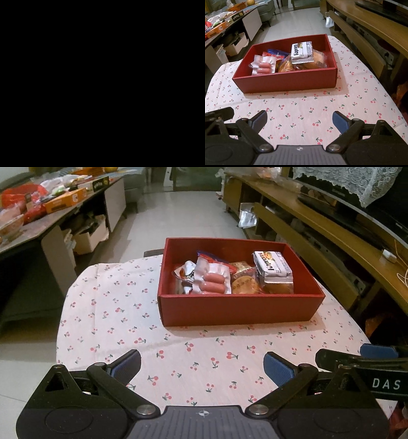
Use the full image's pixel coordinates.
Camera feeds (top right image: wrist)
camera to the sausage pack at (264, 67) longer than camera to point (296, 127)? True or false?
true
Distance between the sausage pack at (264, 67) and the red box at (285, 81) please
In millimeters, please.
84 mm
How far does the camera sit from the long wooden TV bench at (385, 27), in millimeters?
293 mm
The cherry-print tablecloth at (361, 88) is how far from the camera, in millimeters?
293 mm
